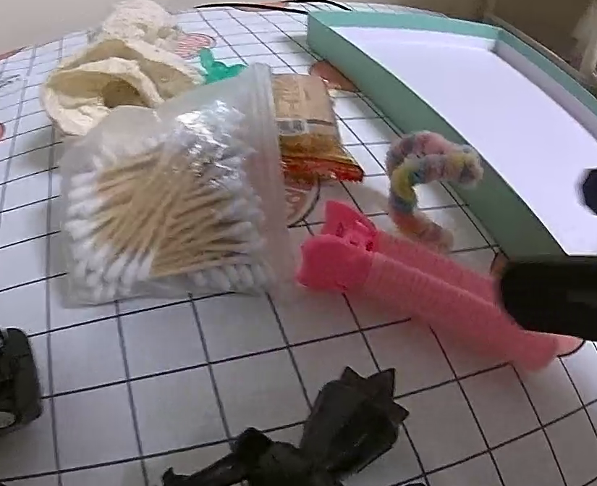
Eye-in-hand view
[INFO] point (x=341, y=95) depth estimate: 13.2 inches.
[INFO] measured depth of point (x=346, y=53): 13.7 inches.
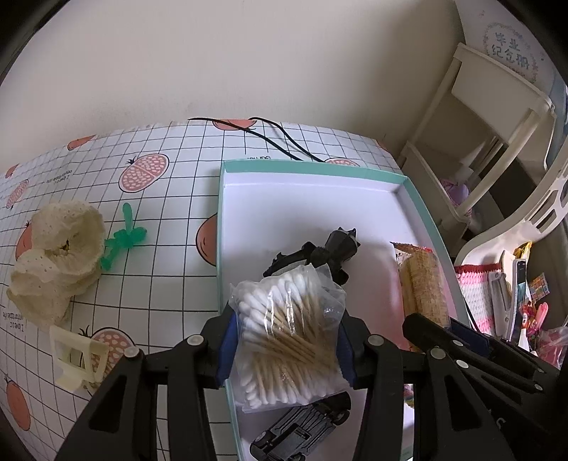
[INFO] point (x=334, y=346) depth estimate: 4.0 inches.
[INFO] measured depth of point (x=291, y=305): 4.2 inches.
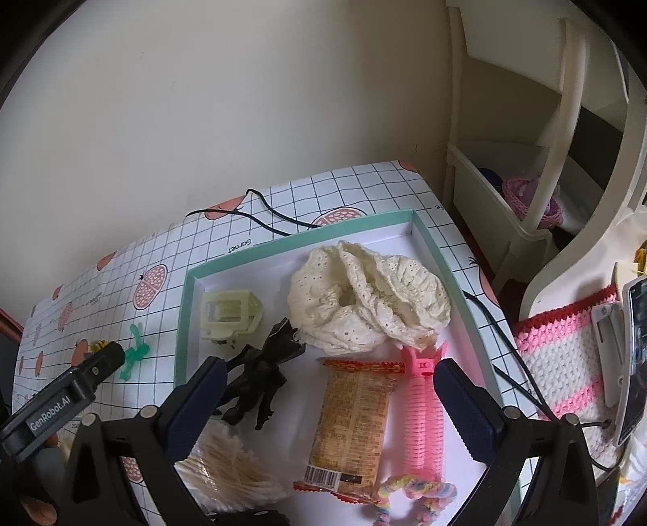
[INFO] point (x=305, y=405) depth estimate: 6.5 inches.
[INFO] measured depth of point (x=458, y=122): 11.9 inches.
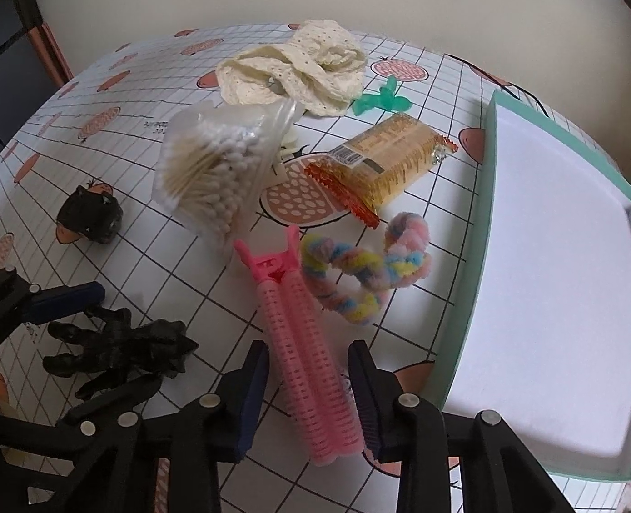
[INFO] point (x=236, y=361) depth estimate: 5.2 inches.
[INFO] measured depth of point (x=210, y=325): 5.5 inches.
